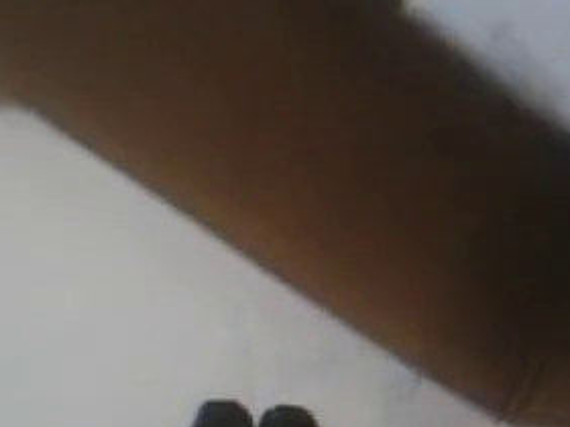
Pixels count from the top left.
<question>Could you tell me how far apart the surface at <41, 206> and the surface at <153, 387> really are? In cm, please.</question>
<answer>Roughly 4.5 centimeters in a straight line.</answer>
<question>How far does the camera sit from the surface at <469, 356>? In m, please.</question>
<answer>It's 0.228 meters away.</answer>
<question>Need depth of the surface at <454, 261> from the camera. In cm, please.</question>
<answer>The surface at <454, 261> sits about 23.1 centimeters away.</answer>
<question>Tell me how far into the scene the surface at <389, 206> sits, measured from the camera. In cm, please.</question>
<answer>Roughly 22.9 centimeters from the viewpoint.</answer>
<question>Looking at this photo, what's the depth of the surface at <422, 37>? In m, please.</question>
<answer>Its depth is about 0.238 meters.</answer>
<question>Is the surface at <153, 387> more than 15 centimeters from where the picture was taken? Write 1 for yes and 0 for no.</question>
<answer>1</answer>
